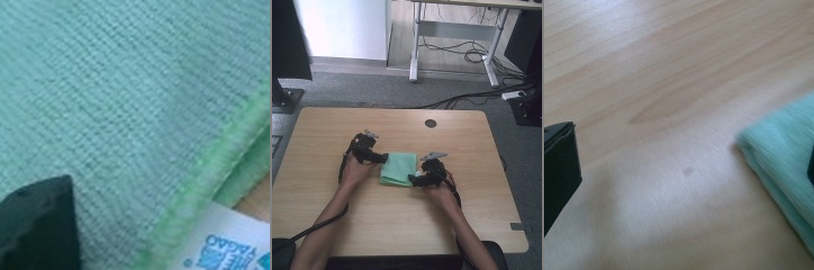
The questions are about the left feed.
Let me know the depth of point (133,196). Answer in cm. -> about 9.1cm
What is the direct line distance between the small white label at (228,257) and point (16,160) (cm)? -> about 4.8cm
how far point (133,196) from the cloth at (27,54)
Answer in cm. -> about 4.3cm
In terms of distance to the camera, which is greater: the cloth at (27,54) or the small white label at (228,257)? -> the cloth
